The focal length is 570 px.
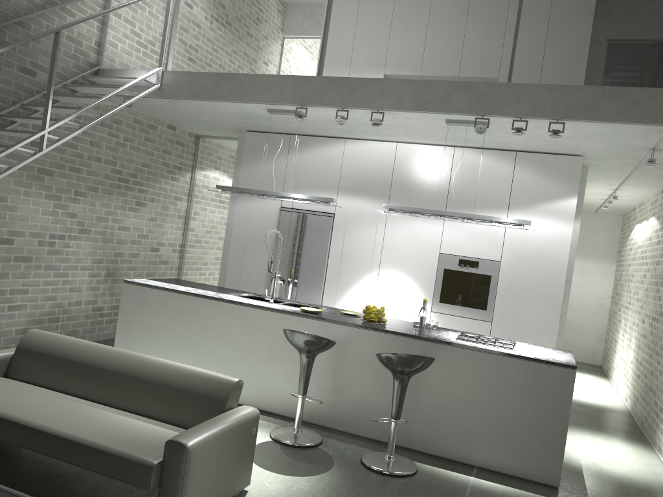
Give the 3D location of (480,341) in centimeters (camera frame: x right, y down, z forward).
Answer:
(131, 82, 505)

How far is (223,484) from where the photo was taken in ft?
11.0

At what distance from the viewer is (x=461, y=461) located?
15.6 ft

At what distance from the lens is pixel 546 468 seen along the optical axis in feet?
14.8

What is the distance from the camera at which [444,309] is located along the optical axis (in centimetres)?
672

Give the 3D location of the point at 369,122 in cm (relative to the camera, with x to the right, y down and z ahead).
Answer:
(41, -136, 618)

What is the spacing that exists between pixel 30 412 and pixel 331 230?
441 centimetres

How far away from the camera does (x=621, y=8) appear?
29.1 ft

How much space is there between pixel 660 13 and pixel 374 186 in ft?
18.0

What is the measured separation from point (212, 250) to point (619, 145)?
5554mm

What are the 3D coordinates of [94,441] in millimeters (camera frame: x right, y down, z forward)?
(-1285, 1049, 3117)

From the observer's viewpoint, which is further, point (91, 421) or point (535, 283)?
point (535, 283)

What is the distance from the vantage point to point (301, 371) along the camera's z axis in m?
4.77

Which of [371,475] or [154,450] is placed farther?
[371,475]

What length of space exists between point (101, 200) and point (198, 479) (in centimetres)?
486

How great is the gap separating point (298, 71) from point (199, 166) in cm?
325

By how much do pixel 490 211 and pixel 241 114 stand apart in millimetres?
3098

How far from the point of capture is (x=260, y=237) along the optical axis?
7.58 m

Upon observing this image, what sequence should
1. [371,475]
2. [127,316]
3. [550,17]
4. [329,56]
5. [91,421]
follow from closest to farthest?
[91,421], [371,475], [127,316], [550,17], [329,56]

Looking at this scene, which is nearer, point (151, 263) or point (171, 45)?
point (171, 45)

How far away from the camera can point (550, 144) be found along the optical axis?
6002mm

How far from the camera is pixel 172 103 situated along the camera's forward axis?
261 inches

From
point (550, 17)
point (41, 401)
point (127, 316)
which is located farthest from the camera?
point (550, 17)
